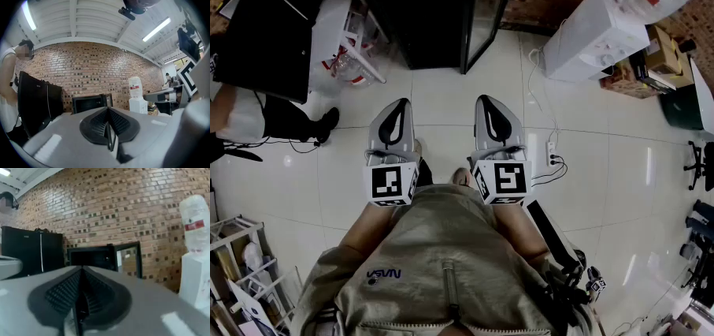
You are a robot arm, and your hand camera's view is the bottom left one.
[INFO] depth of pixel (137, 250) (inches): 31
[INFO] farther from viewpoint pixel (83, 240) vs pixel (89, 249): pixel (83, 240)
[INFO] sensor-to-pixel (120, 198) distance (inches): 34
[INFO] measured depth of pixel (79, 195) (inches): 37
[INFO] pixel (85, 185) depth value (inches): 36
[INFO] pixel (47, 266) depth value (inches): 33
